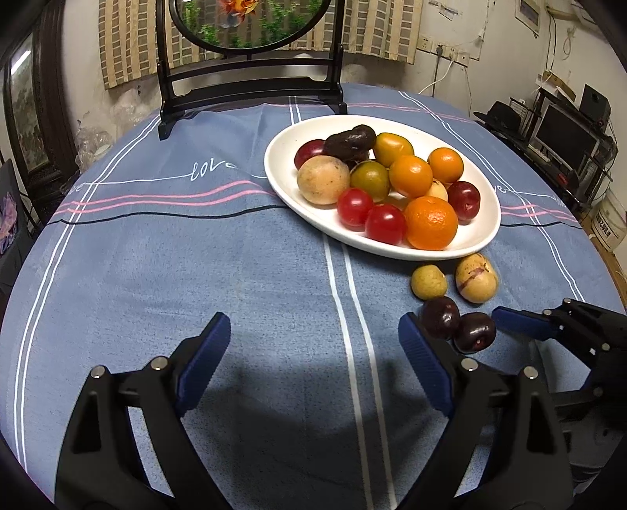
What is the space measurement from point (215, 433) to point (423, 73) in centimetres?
139.0

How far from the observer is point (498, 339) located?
137 mm

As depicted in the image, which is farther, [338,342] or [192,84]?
[192,84]

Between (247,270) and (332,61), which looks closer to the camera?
(247,270)

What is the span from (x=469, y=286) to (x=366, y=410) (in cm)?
11.2

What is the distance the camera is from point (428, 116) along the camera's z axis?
421mm

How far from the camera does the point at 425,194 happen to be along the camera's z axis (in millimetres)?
181

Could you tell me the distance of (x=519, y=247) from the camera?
19.8 centimetres

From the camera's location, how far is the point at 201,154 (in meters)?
0.27

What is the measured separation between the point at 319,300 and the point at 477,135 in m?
0.51

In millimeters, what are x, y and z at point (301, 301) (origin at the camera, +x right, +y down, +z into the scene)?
(-8, 35, 158)

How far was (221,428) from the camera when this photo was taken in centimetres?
9.9

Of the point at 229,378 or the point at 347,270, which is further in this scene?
the point at 347,270

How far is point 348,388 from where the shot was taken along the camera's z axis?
122 millimetres

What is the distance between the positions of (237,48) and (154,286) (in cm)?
43.0

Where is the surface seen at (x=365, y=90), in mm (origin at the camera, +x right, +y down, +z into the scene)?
(136, -409, 517)

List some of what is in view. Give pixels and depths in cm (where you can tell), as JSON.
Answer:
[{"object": "round goldfish panel", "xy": [250, 23]}, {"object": "white oval plate", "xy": [274, 177], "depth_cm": 20.1}, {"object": "dark plums", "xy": [440, 317], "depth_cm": 13.1}, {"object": "monitor", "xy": [564, 133]}]

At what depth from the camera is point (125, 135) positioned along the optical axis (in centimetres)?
33.7
